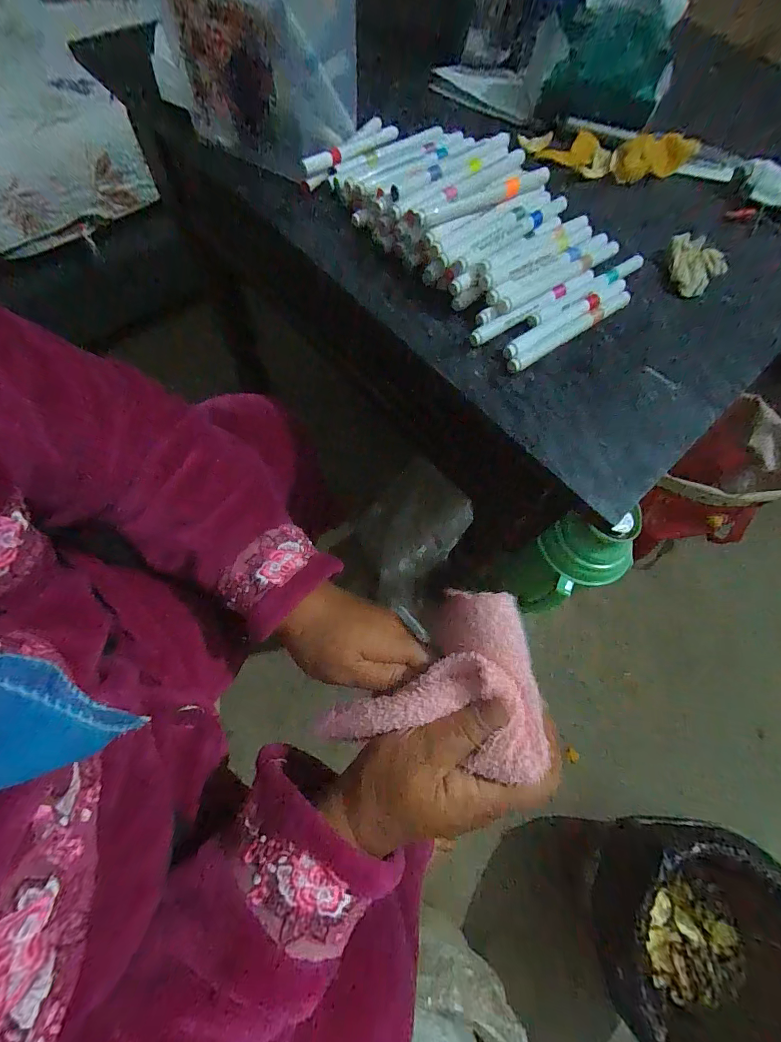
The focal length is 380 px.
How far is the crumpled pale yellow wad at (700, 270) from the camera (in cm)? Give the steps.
Edge pixels: (690, 233), (690, 299)
Actual size ~ 6.0 cm
Apparent size = 299 - 233 = 66 px
Distance = focal length * actual size / apparent size = 380 * 6.0 / 66 = 34.5 cm
